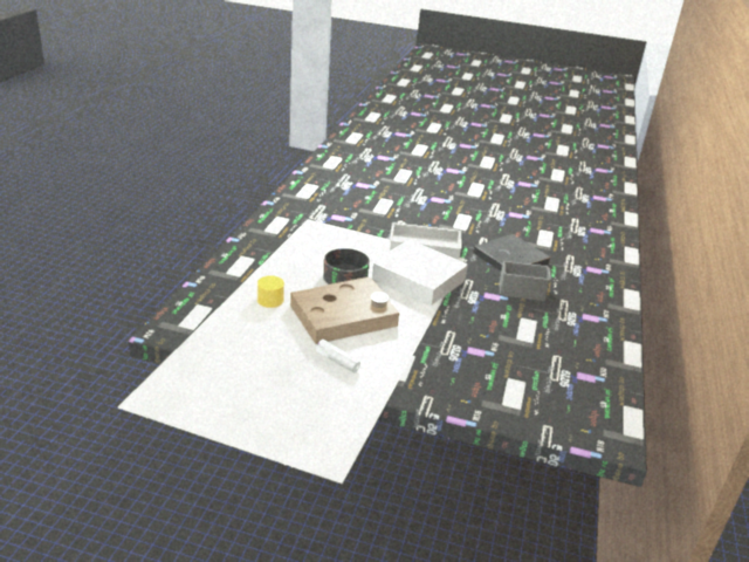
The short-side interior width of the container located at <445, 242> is 6 centimetres.
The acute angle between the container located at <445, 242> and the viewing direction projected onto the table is 87 deg.
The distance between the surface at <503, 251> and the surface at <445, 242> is 10 centimetres.
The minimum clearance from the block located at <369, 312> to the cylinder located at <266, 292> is 1 centimetre.
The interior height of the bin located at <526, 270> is 4 centimetres.
